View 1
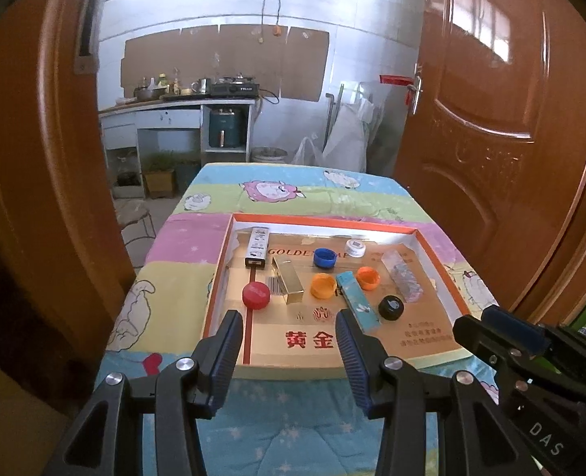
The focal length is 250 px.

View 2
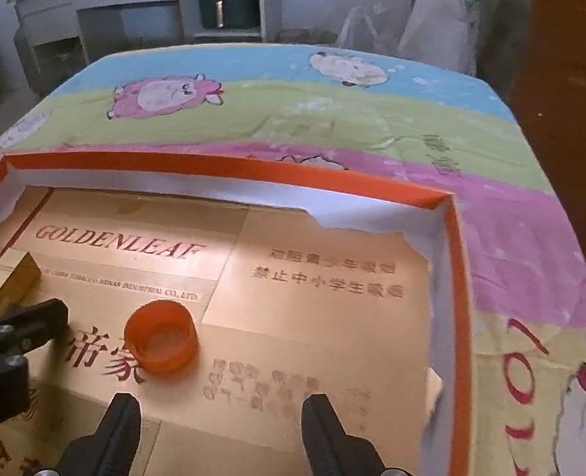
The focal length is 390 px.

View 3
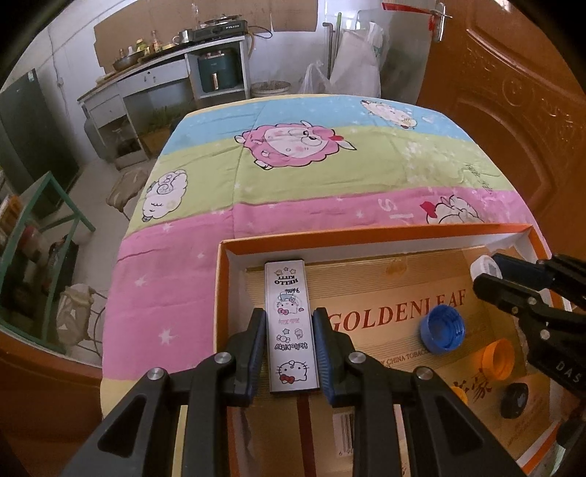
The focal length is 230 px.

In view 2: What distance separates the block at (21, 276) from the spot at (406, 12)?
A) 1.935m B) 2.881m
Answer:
A
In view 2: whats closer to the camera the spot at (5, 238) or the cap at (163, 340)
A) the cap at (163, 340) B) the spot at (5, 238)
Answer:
A
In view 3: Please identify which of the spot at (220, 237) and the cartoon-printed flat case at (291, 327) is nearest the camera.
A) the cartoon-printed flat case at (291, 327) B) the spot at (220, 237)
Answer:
A
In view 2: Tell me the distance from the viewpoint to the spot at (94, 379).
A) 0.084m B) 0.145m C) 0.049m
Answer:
B
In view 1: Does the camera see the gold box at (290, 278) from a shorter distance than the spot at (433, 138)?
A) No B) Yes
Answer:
B
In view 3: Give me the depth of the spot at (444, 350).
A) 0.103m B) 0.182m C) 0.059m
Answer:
A
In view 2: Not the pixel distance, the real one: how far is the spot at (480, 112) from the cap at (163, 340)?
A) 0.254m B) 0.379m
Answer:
B
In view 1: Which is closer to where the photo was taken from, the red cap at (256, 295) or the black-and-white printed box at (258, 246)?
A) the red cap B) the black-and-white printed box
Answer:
A
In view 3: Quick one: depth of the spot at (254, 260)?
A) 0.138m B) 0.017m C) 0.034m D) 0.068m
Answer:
A
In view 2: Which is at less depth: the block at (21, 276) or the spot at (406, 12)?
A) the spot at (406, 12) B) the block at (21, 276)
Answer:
B
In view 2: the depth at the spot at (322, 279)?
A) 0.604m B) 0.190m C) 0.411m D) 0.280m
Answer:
B
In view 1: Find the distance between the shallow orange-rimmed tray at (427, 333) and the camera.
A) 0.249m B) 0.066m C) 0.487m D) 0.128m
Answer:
A
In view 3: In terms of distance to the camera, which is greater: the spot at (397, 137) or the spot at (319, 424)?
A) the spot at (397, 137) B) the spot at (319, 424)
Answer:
A
